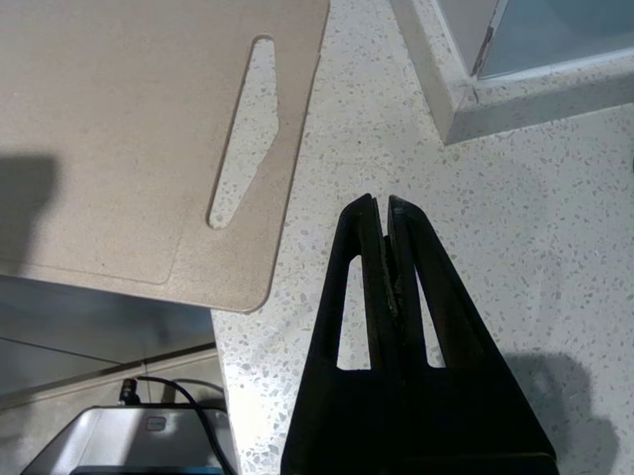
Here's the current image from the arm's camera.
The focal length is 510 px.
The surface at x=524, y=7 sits 25.0 cm from the camera.
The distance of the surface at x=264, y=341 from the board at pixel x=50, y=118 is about 22.4 cm.
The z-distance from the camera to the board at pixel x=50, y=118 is 36.2 cm.
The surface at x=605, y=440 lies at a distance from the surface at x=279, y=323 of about 19.7 cm.
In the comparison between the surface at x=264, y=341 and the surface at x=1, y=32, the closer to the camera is the surface at x=264, y=341.
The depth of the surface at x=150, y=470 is 95.2 cm.
